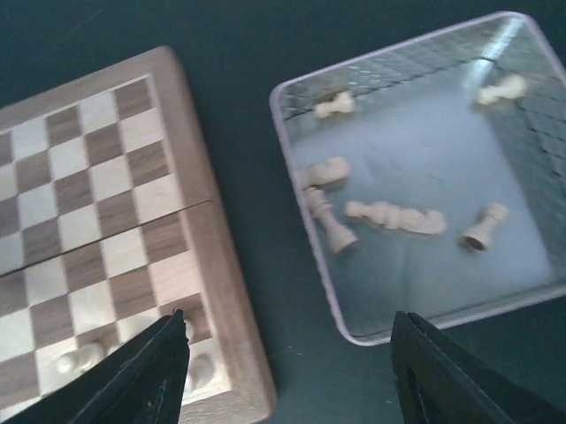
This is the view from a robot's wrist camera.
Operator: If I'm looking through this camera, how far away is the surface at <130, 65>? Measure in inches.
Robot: 11.1
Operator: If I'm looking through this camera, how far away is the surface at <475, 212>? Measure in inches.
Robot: 9.3
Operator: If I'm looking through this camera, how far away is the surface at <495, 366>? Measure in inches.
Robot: 8.4
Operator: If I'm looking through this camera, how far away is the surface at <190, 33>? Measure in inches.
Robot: 12.2
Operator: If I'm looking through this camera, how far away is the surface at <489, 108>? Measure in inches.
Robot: 9.9
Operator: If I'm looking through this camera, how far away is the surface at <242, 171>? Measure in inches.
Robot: 10.6
